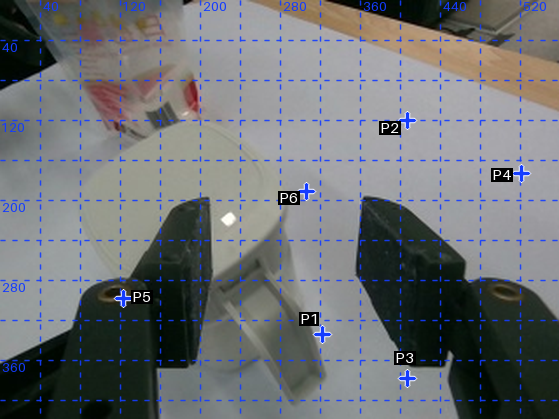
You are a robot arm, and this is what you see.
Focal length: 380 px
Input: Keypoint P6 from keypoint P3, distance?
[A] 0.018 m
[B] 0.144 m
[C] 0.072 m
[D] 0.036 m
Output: B
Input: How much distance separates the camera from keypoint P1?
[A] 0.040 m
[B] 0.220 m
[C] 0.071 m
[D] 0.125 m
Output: B
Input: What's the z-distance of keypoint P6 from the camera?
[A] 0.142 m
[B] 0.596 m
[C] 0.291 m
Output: C
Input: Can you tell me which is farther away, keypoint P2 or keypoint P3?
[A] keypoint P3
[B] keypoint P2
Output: B
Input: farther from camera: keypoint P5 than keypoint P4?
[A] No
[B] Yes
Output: A
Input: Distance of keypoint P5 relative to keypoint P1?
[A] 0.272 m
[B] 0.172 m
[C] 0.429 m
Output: B
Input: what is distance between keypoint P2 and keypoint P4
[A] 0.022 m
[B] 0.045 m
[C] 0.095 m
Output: C
